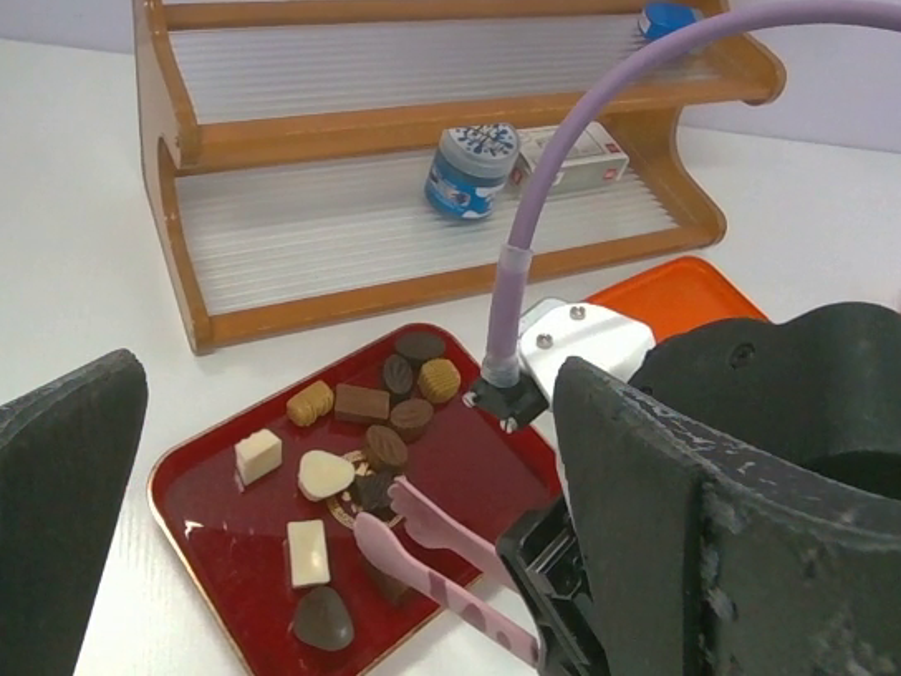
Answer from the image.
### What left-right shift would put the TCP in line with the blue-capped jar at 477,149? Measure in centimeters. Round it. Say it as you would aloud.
Eight centimetres right.

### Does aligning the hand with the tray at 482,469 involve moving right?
Yes.

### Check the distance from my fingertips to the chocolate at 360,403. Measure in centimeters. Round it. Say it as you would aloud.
Thirty-three centimetres.

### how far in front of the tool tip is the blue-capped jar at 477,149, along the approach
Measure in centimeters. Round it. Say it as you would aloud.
Thirty-six centimetres.

